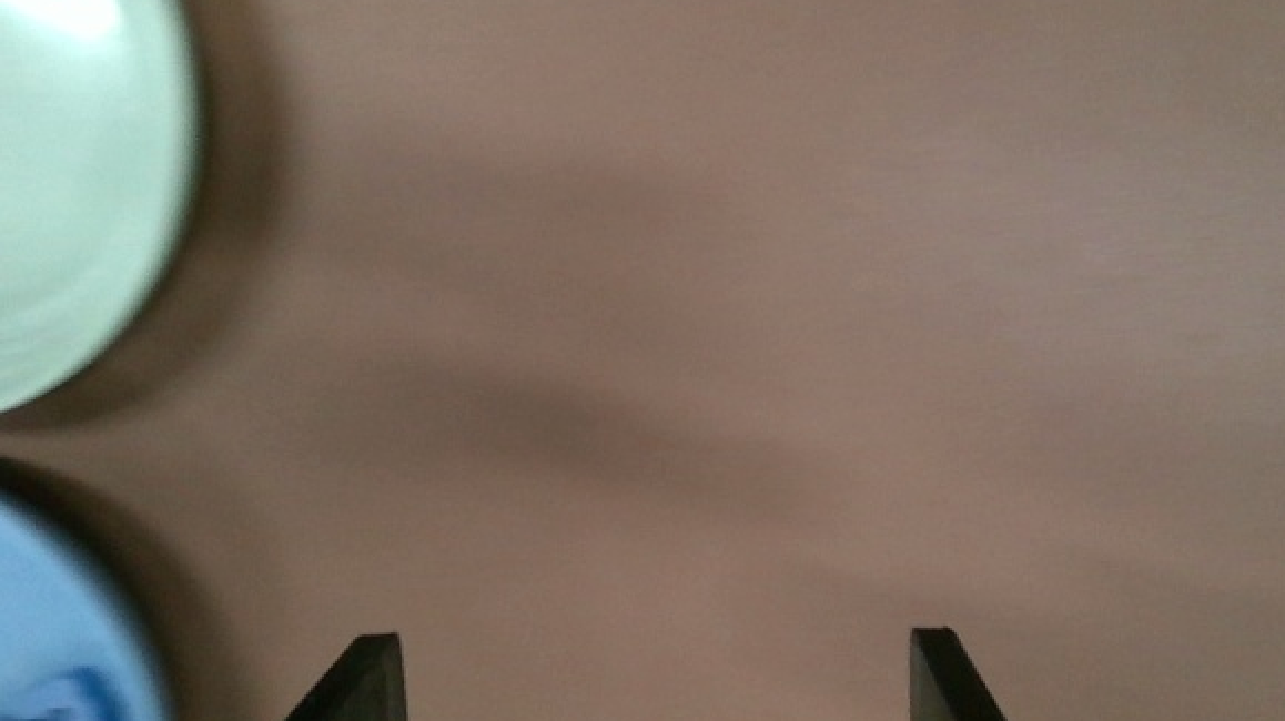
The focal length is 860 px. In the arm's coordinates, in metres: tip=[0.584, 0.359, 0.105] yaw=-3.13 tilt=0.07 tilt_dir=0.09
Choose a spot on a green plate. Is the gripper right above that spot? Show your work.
Green plate: at (96, 58)
Where the gripper would land: (700, 476)
Gap right in the image ≈ -0.178 m
Gap up in the image ≈ 0.130 m
Image right, in the arm's axes = (cos(yaw), sin(yaw)) = (cos(-3.13), sin(-3.13)) = (-1.000, -0.012)
Image up, in the arm's axes = (-sin(yaw), cos(yaw)) = (0.012, -1.000)
Move = gap right * image right + gap up * image up = -0.178 * (-1.000, -0.012) + 0.130 * (0.012, -1.000) = (0.180, -0.128) m
Goal = tip + move = (0.584, 0.359) + (0.180, -0.128) = (0.764, 0.231) m
Distance to move = sqrt(0.180^2 + (-0.128)^2) = 0.221 m
Lined up (within 0.02 m)? 0.221 >= 0.02, so no
